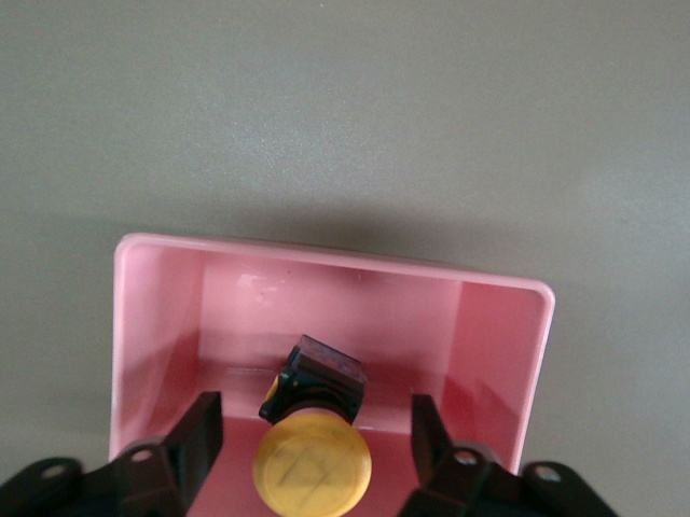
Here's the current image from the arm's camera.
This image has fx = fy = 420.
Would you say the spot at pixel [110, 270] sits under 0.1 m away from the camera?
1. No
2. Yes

1

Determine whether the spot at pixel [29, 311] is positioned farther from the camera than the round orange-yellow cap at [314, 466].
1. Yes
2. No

1

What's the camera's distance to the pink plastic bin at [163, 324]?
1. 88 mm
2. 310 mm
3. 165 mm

3

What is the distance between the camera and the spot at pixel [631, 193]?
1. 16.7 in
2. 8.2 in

2

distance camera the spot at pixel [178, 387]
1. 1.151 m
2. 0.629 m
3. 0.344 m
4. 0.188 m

4

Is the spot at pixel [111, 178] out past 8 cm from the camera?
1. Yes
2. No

1

